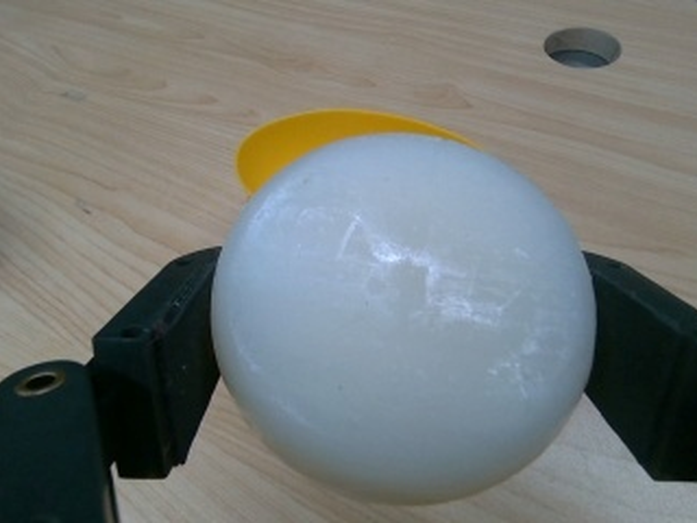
Q: Please compute the straight-line distance between the white ball at (399, 317) and the surface at (5, 242).
A: Looks like 29.5cm.
Q: distance from camera to the white ball at (399, 317)?
A: Roughly 7.0cm from the viewpoint.
Q: Please report the distance between the lens and the surface at (114, 160).
A: Depth: 30.9cm.
Q: How far is the surface at (173, 57) from me, looking through this camera?
A: Approximately 37.3cm.
Q: What is the distance between the camera and the surface at (5, 242)?
A: Roughly 27.8cm.
Q: Can you estimate how far the surface at (275, 341) is from the surface at (687, 171)?
A: Straight line: 27.1cm.
Q: distance from camera to the surface at (567, 273)?
A: 7.6cm or so.
